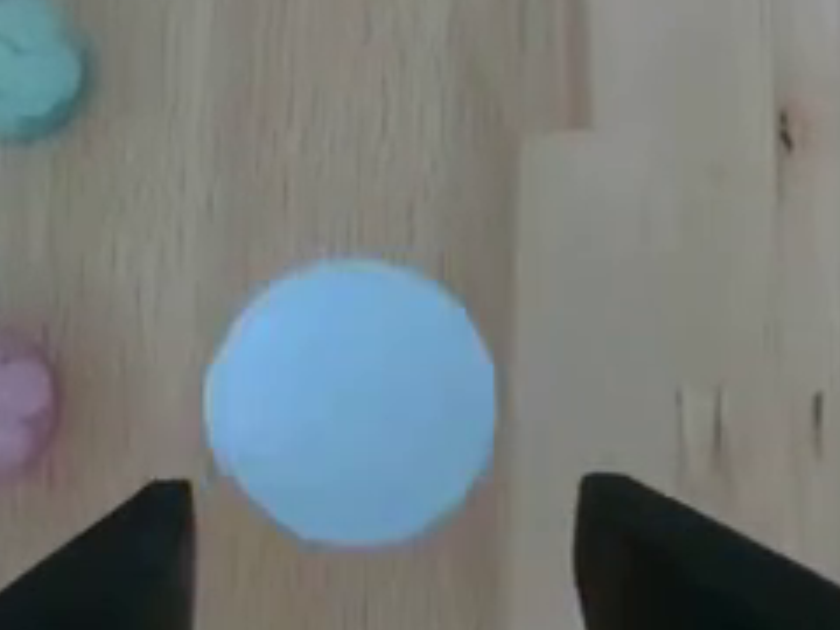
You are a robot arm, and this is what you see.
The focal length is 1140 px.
- the pink bottle at (355, 404) - width: 0.026m
- the pink bottle at (355, 404) depth from viewpoint: 0.102m
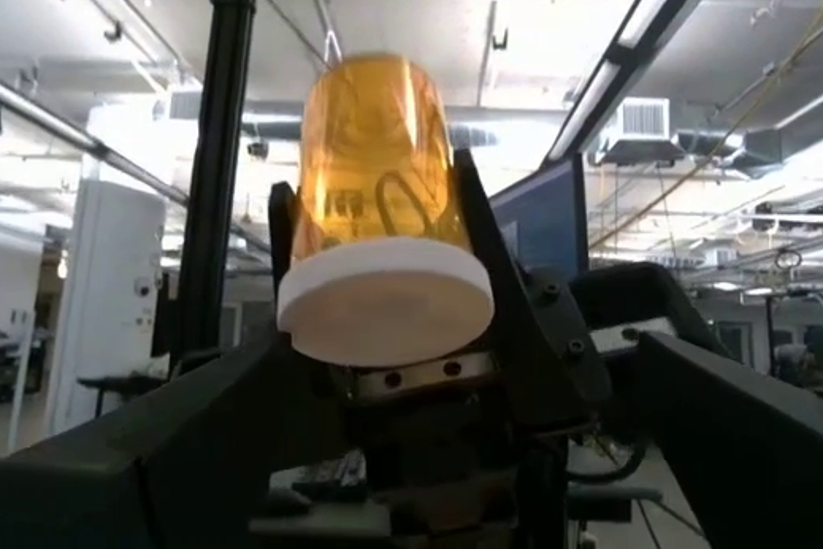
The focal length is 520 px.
- the white cap at (384, 302) - width: 0.041m
- the white cap at (384, 302) depth from viewpoint: 0.098m
